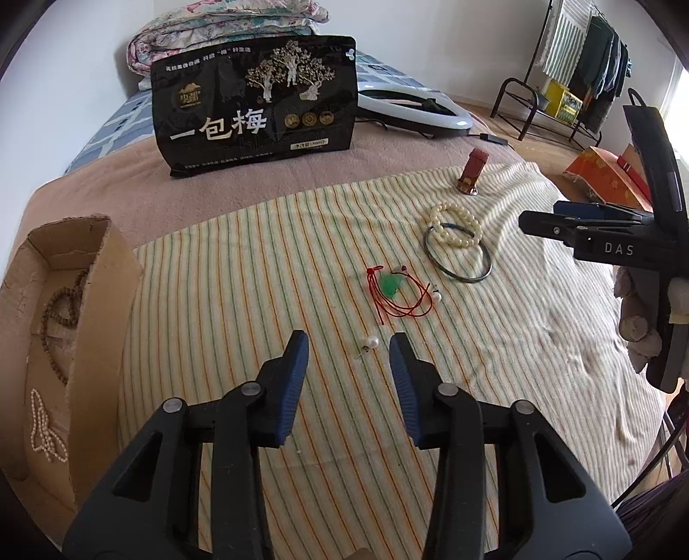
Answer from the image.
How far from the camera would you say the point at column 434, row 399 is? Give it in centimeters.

approximately 7.1 cm

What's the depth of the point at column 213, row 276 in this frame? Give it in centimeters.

approximately 19.0 cm

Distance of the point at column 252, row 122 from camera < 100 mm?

no

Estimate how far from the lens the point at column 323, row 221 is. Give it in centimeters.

approximately 23.3 cm

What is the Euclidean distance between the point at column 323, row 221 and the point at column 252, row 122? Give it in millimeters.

approximately 146 mm

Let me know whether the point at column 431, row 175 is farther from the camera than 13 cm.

yes

